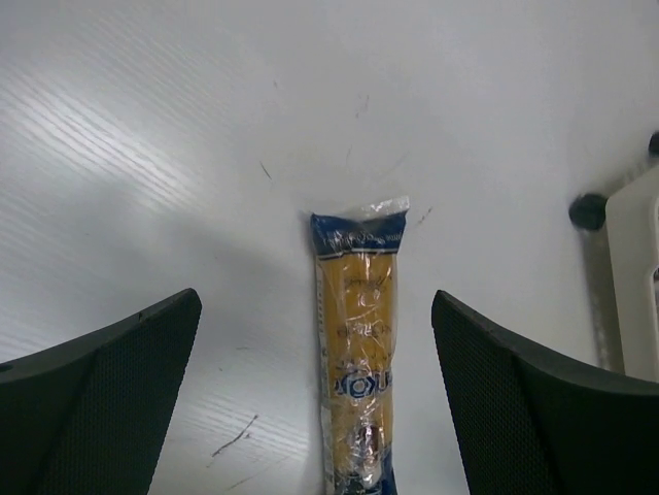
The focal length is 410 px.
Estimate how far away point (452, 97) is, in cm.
34.8
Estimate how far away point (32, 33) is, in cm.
21.3
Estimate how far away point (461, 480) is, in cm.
42.1
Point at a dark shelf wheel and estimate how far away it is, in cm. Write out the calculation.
Position in the image: (588, 210)
Endpoints: (585, 230), (589, 193)
Apparent size = sqrt((589 - 585)**2 + (230 - 193)**2) = 37 px
True size ~ 4.0 cm
Depth = focal length * true size / apparent size = 410 * 4.0 / 37 = 44.3 cm
